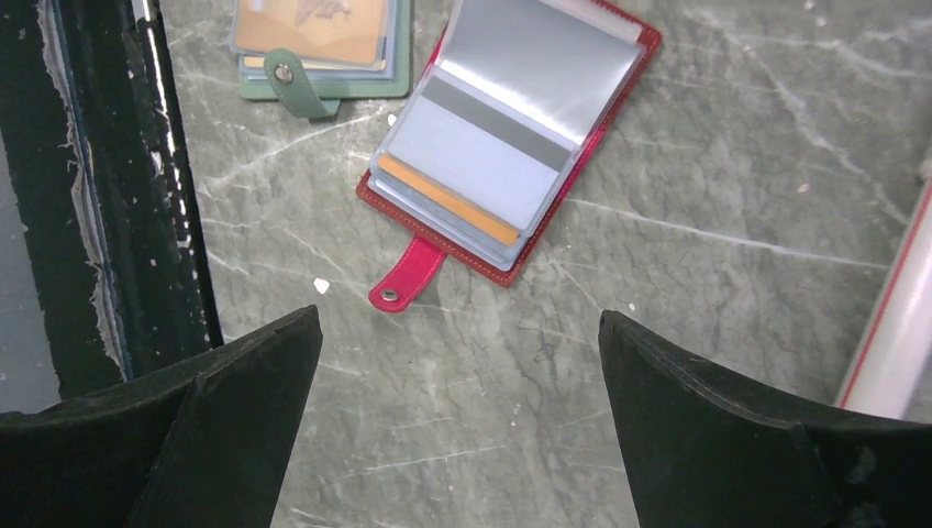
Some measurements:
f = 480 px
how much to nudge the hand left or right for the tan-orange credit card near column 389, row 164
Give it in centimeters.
4.0 cm to the left.

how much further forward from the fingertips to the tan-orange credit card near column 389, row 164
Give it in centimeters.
12.3 cm.

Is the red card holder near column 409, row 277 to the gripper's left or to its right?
Left.

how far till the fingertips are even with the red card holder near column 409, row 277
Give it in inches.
3.3 in.

